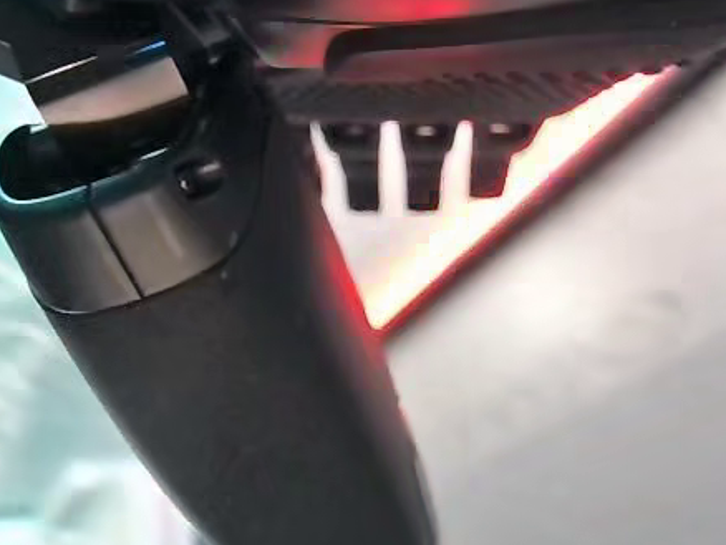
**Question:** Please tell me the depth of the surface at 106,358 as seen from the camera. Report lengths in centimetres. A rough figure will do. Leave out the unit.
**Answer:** 6

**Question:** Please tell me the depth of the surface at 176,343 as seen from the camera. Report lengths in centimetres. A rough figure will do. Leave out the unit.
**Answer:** 6

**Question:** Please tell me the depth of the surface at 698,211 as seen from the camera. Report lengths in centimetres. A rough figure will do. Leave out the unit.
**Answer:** 57

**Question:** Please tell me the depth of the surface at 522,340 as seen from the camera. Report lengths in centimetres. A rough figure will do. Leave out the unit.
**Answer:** 74

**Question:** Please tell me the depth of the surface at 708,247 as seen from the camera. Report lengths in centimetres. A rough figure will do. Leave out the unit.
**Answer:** 56

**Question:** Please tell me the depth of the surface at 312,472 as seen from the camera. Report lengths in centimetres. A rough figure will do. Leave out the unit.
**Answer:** 7

